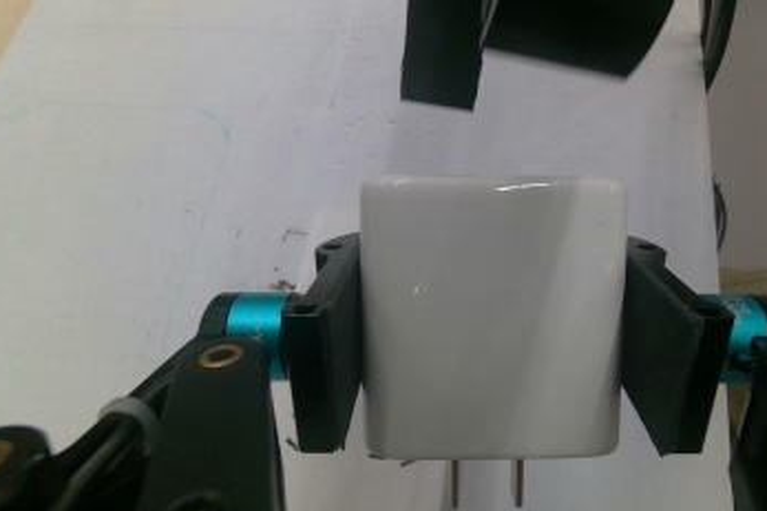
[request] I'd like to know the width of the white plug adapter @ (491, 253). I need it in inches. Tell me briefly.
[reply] To grasp the white plug adapter @ (491, 253), the gripper must open about 1.8 inches.
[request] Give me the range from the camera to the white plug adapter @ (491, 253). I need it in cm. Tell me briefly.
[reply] The white plug adapter @ (491, 253) sits 8.7 centimetres from the camera.
